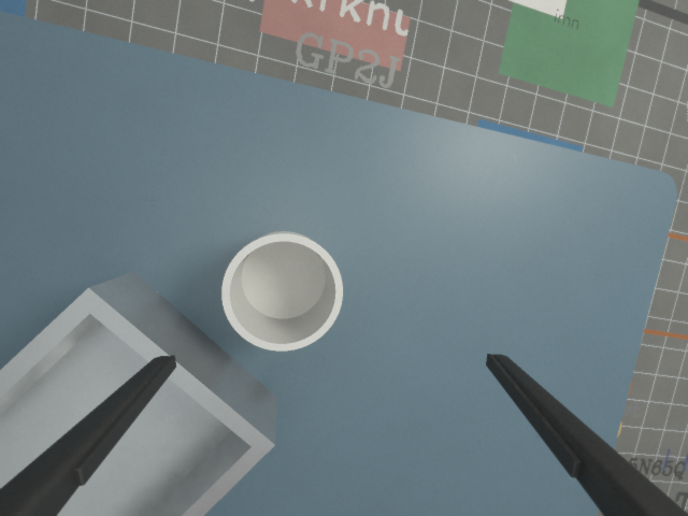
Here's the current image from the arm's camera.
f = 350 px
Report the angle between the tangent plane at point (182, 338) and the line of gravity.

0 degrees

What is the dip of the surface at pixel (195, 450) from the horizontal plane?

0 degrees

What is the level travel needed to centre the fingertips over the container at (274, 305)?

2.0 cm

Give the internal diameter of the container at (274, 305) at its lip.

4.4 cm

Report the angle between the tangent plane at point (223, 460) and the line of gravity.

0 degrees

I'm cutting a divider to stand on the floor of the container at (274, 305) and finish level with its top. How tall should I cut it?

3.6 cm

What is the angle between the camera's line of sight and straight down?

12 degrees

